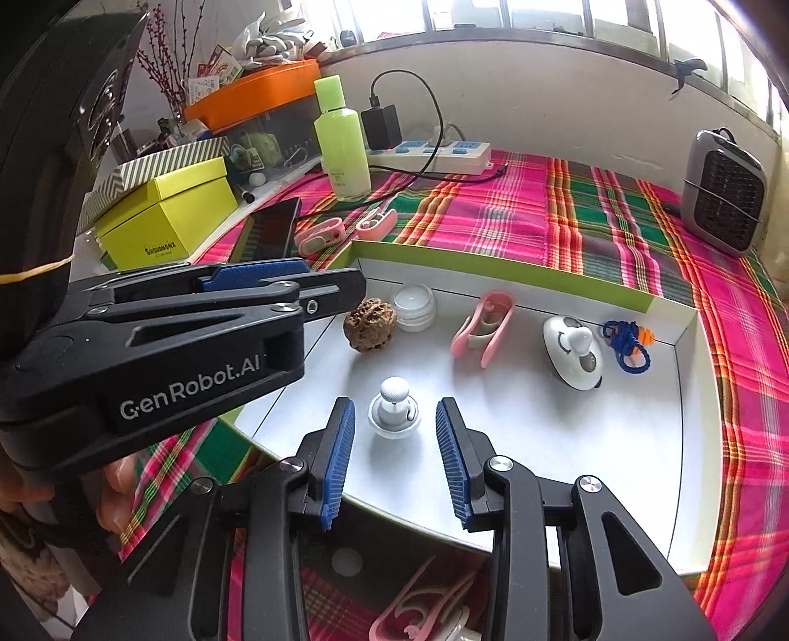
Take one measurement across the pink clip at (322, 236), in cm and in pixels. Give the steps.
True size ≈ 4.8 cm
Endpoints: (296, 247), (344, 227)
Apparent size = √((344 − 296)² + (247 − 227)²) = 52 px
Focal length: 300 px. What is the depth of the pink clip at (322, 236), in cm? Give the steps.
Distance from the camera = focal length × true size / apparent size = 300 × 4.8 / 52 = 27.7 cm
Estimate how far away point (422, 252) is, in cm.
18.9
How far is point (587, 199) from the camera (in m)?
0.268
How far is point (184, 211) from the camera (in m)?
0.330
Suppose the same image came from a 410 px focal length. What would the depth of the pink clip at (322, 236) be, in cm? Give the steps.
Distance from the camera = focal length × true size / apparent size = 410 × 4.8 / 52 = 37.8 cm
